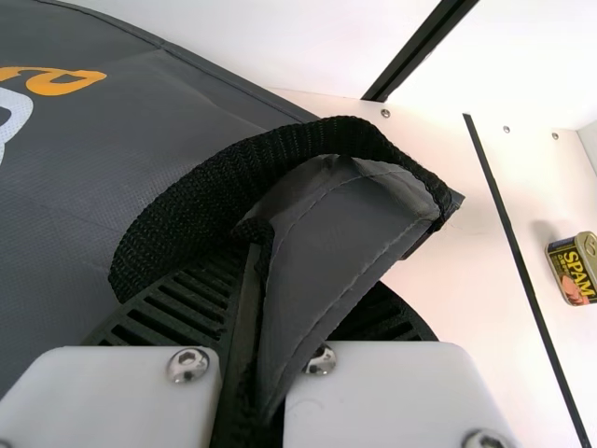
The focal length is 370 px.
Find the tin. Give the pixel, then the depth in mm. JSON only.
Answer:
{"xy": [571, 271], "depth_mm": 492}

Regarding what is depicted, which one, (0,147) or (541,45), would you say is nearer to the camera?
(0,147)

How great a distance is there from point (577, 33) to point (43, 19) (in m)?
0.588

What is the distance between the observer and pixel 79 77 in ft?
1.005

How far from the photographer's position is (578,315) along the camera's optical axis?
49.9cm

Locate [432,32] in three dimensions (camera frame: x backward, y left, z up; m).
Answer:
(-0.404, -0.150, 0.208)

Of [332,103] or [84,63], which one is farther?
[332,103]

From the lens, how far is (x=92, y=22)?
1.100 ft

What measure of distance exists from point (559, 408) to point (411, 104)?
0.423 metres

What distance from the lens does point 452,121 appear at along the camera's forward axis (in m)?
0.543

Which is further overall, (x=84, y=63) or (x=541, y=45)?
(x=541, y=45)

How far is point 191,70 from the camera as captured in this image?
1.221 feet

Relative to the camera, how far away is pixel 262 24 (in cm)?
35.8

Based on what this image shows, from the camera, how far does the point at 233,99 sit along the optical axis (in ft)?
1.269

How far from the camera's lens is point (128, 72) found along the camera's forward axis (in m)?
0.330

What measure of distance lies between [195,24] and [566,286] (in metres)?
0.566

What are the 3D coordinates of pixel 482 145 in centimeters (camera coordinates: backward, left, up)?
(-55.1, -28.1, 11.1)

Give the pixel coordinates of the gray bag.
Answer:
(141, 150)

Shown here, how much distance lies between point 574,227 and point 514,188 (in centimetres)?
12.7
